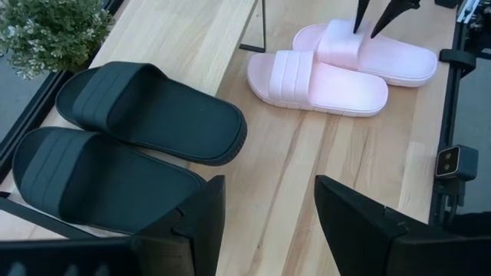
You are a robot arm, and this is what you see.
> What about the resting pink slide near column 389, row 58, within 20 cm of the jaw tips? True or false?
false
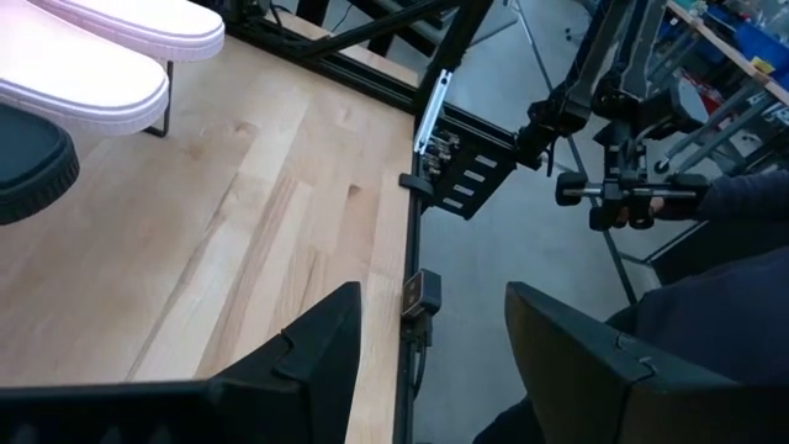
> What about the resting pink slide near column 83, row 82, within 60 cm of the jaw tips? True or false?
true
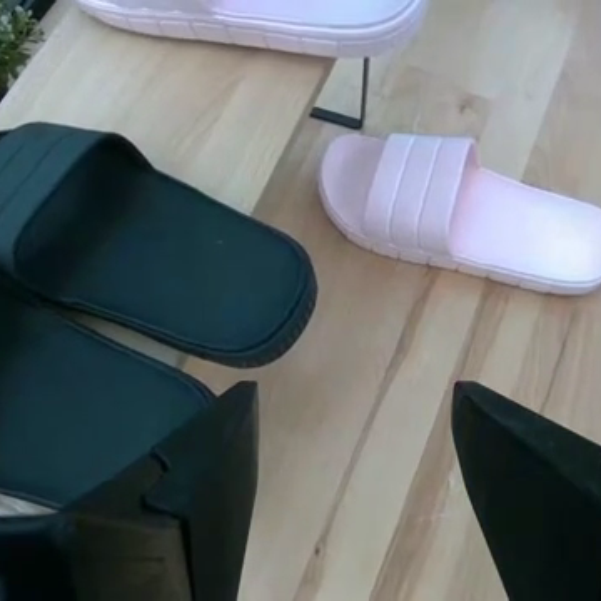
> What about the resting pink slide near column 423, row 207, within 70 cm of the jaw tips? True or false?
true
